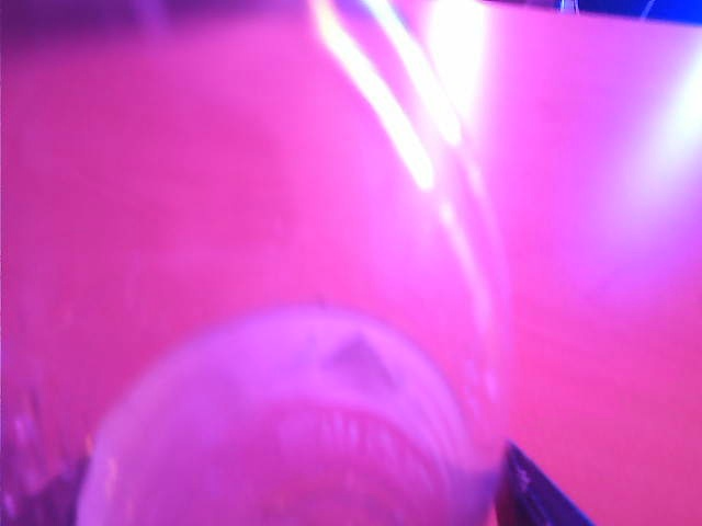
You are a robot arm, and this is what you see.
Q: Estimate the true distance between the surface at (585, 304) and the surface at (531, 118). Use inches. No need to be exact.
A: ~7 in
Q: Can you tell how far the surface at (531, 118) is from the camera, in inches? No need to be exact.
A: ~15 in
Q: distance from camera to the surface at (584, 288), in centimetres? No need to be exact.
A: ~27 cm
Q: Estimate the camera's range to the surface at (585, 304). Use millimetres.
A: ~260 mm
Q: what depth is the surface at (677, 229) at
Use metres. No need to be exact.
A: ~0.30 m
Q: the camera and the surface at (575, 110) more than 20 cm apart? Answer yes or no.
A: yes
